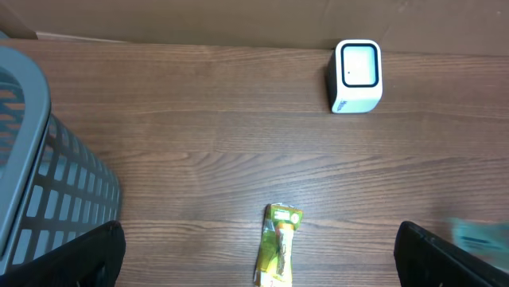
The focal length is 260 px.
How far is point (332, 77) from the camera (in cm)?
51.0
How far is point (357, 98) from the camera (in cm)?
48.4
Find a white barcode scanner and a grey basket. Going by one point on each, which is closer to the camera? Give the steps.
White barcode scanner: at (354, 68), depth ≈ 48.6 cm
Grey basket: at (60, 196), depth ≈ 25.9 cm
Compare the depths: 25.9 < 48.6
Closer to the camera: grey basket
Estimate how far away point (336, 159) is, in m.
0.50
